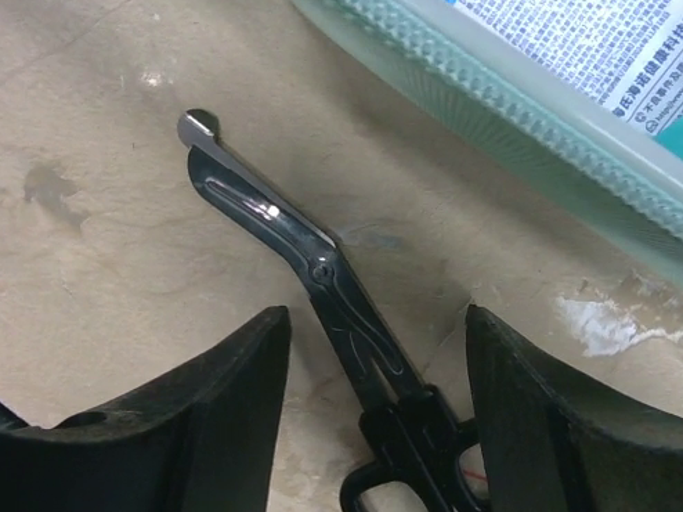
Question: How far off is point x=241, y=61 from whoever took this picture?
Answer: Maybe 0.147 m.

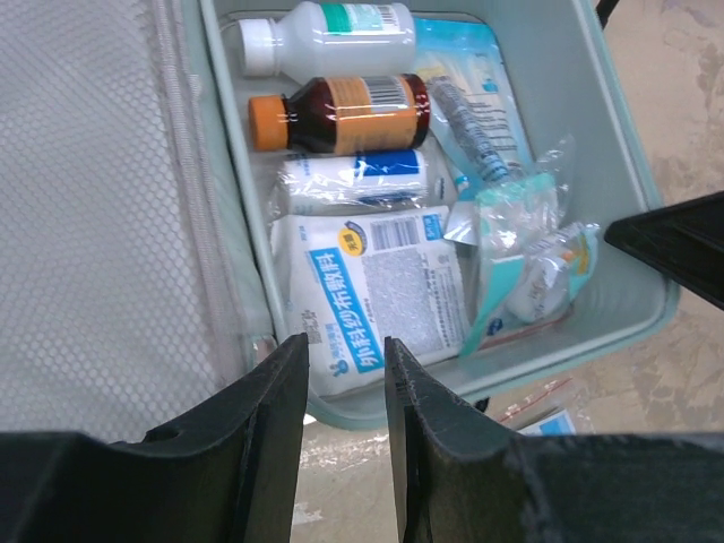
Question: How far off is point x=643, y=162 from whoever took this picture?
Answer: Maybe 0.251 m.

